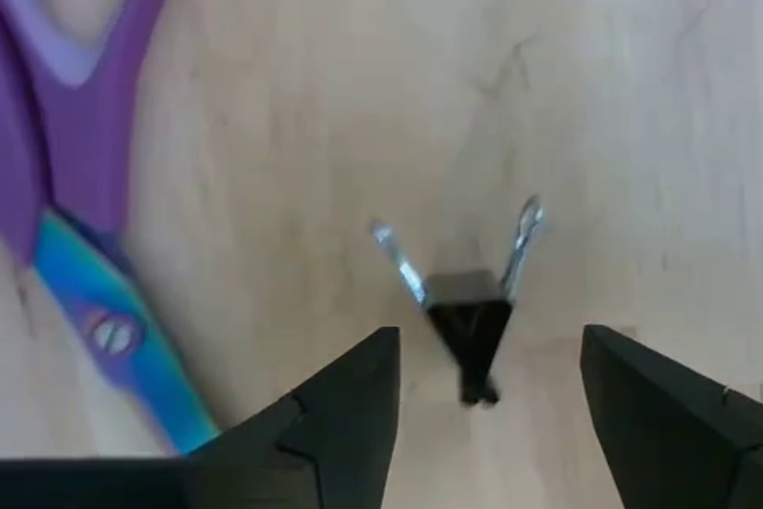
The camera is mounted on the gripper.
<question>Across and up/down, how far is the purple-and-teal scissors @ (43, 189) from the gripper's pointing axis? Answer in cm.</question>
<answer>9.4 centimetres left, 3.4 centimetres up</answer>
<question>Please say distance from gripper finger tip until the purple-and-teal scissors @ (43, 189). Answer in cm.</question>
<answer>10.0 centimetres</answer>
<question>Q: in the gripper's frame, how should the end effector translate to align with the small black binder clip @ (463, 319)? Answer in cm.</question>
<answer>0.8 centimetres left, 0.6 centimetres up</answer>
